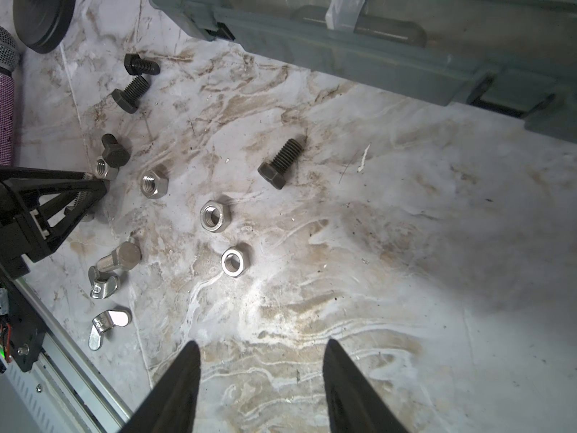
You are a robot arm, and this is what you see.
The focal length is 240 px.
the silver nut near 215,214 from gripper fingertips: 139 millimeters
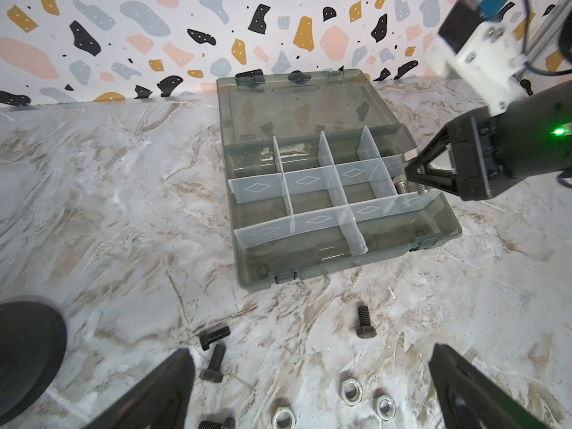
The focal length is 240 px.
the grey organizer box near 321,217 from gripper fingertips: 235 millimeters
